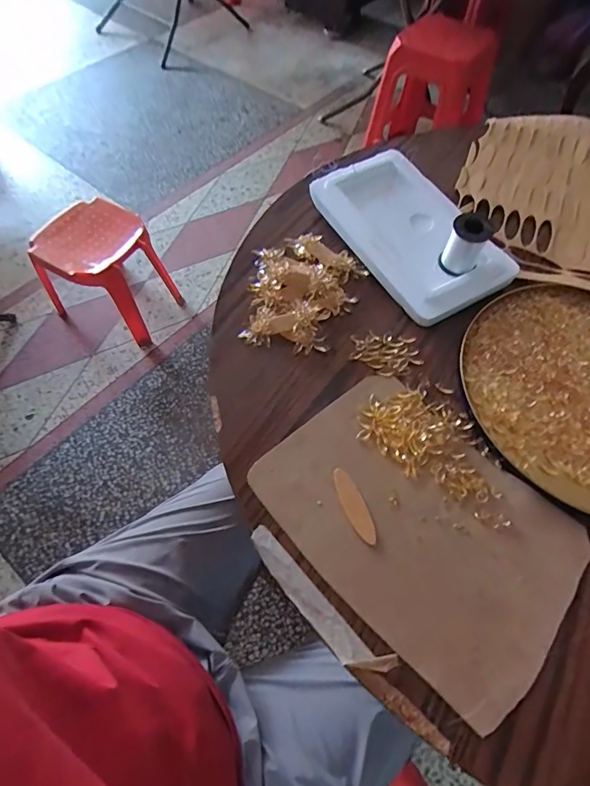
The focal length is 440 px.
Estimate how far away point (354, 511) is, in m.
0.392
